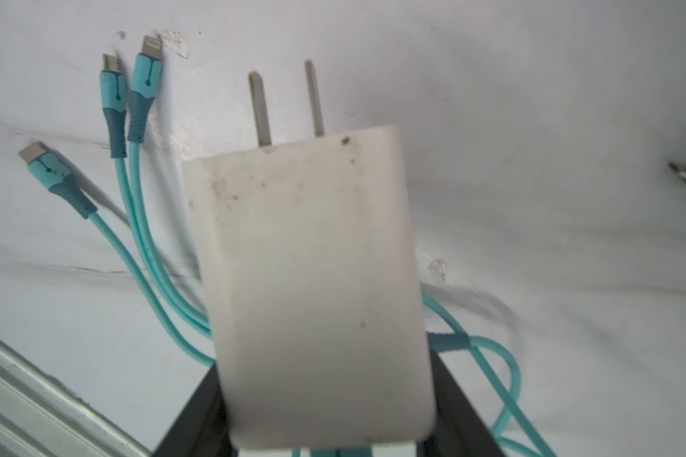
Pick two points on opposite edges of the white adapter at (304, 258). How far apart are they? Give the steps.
Real span ≈ 4.1 cm
Endpoints: (201, 274), (413, 243)
Span in the image = √((413 - 201)² + (274 - 243)²) = 214 px
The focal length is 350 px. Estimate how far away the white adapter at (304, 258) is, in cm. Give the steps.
Depth = focal length × real span / span in the image = 350 × 4.1 / 214 = 6.7 cm
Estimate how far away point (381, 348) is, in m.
0.063
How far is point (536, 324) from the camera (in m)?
0.146
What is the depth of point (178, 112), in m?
0.141
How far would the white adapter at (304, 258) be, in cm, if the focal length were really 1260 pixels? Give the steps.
Depth = focal length × real span / span in the image = 1260 × 4.1 / 214 = 24.1 cm
